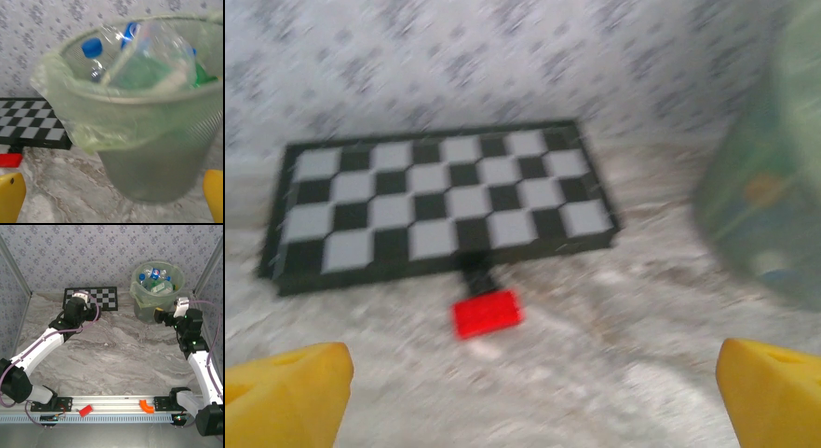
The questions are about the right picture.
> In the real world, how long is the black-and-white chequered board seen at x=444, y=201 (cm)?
Roughly 34.4 cm.
